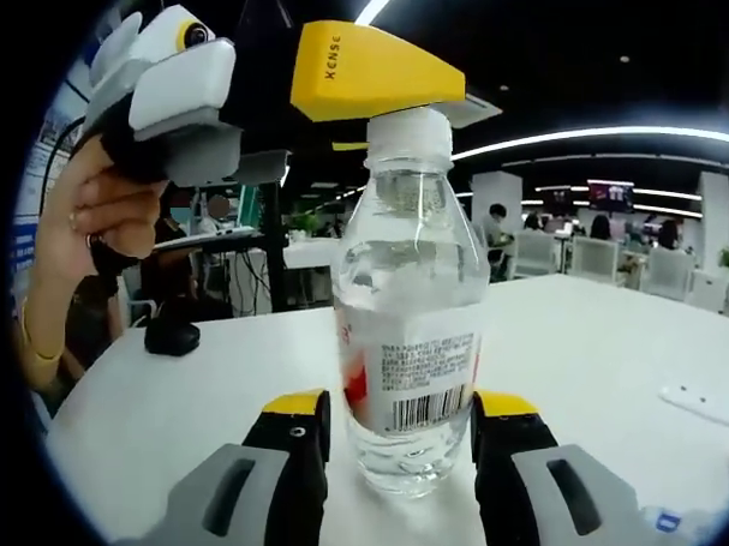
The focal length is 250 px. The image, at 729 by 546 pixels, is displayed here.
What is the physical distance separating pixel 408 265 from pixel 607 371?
294mm

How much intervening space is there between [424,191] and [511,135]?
4204mm

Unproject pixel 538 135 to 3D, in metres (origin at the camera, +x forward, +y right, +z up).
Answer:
(2.649, 2.434, 2.059)

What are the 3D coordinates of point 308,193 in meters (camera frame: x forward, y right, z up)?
(4.647, -1.104, 1.509)

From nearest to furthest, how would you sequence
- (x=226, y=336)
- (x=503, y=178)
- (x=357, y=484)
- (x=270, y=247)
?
1. (x=357, y=484)
2. (x=226, y=336)
3. (x=270, y=247)
4. (x=503, y=178)

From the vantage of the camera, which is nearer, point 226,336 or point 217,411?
point 217,411

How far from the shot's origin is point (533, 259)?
2.18 meters

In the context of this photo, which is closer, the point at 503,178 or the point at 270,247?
the point at 270,247

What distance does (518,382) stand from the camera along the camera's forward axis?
19.7cm

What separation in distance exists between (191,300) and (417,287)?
1740mm

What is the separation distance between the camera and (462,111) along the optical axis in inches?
101.26

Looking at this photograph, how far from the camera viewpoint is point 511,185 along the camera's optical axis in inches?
151.16

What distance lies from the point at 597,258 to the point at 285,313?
226.4 centimetres

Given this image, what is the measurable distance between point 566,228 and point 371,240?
3316mm

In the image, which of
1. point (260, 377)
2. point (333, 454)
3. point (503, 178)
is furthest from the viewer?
point (503, 178)

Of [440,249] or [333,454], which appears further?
[333,454]

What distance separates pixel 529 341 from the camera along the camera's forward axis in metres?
0.28

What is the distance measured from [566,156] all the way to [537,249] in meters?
2.68

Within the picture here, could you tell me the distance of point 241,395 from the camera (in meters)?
0.19

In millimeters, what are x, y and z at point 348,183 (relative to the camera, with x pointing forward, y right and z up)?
(4690, -327, 1726)

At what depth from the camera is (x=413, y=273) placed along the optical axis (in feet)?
0.22

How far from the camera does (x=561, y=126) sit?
235.0cm

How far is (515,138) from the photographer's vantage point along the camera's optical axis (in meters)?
2.97
